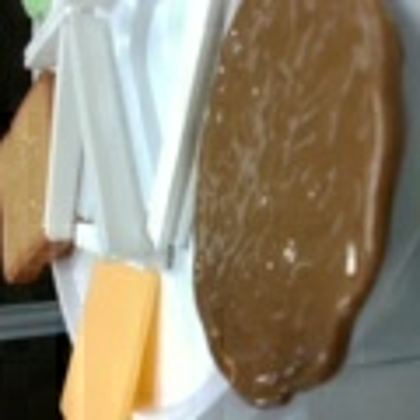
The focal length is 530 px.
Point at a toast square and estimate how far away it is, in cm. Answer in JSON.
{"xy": [22, 187], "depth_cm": 25.9}
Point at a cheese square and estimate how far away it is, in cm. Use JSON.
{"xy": [110, 341], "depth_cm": 17.1}
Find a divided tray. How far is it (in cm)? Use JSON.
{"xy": [180, 131], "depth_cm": 11.7}
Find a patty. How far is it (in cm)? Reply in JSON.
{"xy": [299, 201], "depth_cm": 7.1}
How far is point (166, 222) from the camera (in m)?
0.129
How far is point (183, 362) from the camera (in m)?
0.139
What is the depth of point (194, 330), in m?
0.132
